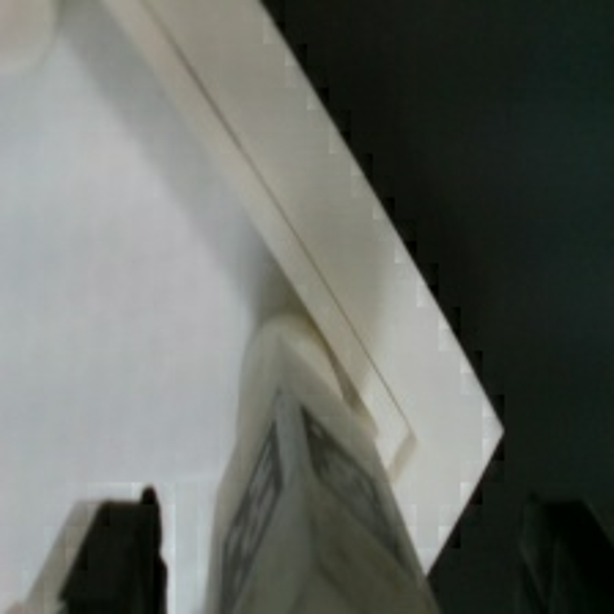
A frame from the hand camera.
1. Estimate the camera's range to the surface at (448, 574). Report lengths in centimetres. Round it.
17 centimetres
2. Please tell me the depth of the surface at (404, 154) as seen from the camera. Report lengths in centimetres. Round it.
15 centimetres
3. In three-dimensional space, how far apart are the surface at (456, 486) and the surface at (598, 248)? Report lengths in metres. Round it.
0.08 metres
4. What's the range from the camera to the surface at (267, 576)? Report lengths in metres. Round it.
0.07 metres
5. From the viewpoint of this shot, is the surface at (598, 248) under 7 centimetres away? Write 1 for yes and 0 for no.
0
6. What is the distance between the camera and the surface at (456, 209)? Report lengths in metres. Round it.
0.15 metres
